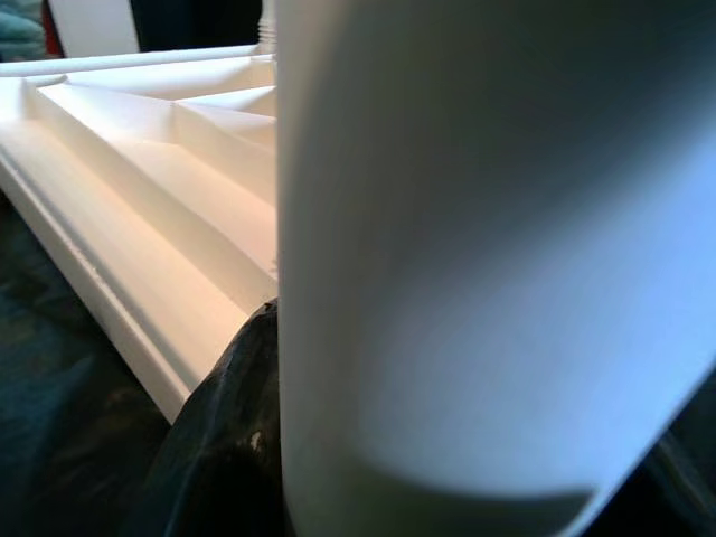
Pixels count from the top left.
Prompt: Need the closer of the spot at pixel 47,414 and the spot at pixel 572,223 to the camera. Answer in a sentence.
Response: Weighing the spot at pixel 47,414 against the spot at pixel 572,223 for camera distance, the nearer is the spot at pixel 572,223.

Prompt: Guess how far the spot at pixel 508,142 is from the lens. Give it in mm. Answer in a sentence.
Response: In camera coordinates, the spot at pixel 508,142 has a depth of 46 millimetres.

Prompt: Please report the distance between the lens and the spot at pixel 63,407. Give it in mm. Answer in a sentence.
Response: The z-distance from the camera to the spot at pixel 63,407 is 139 millimetres.

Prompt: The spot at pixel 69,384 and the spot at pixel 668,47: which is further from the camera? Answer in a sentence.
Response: Comparing the spot at pixel 668,47 and the spot at pixel 69,384, the more distant object is the spot at pixel 69,384.

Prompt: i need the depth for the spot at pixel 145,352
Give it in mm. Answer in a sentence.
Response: In camera coordinates, the spot at pixel 145,352 has a depth of 139 millimetres.

